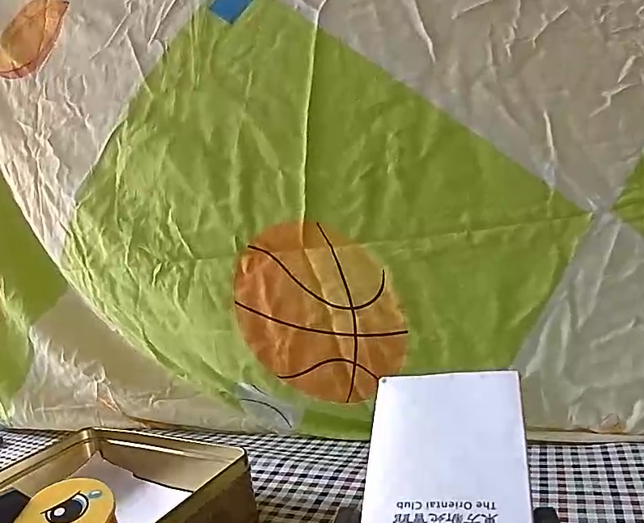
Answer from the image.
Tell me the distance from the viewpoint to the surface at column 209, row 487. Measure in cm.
Roughly 27.8 centimeters from the viewpoint.
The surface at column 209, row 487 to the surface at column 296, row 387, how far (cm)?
They're about 16.5 centimeters apart.
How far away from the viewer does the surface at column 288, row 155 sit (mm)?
Estimated at 426 millimeters.
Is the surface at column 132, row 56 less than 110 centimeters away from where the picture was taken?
yes
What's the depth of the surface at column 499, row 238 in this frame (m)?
About 0.381 meters from the camera.
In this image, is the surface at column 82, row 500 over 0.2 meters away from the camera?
no
